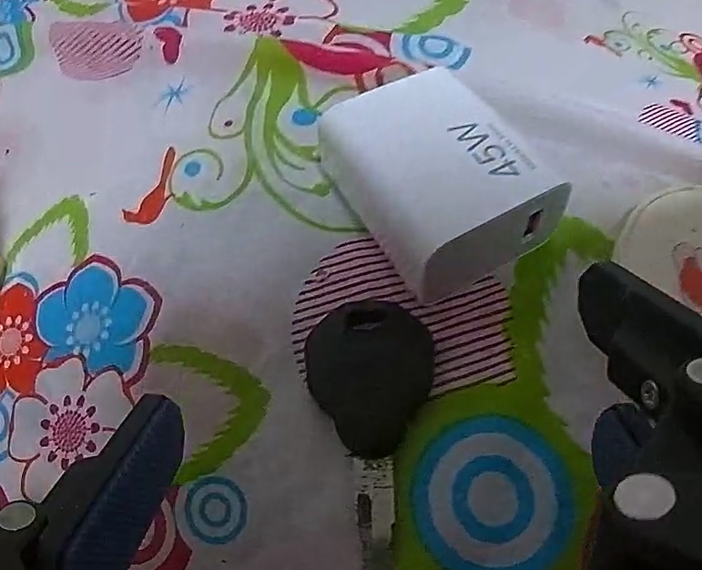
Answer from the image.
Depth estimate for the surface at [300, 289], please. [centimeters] 15
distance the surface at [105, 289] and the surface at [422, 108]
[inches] 4
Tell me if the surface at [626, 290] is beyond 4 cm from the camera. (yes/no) Yes.
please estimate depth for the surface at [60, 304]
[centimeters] 15
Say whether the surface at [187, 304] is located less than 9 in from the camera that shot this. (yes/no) Yes.
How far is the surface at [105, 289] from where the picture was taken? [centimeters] 15
